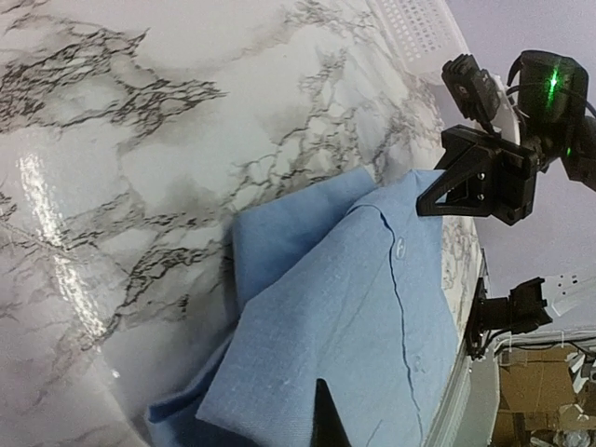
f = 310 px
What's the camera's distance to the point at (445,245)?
16.3 inches.
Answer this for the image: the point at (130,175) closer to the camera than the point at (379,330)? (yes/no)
Yes.
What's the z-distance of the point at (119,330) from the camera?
4.0 inches.
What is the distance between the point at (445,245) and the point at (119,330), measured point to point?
16.3 inches.
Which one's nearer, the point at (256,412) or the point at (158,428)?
The point at (256,412).
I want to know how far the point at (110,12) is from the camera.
4.4 inches.
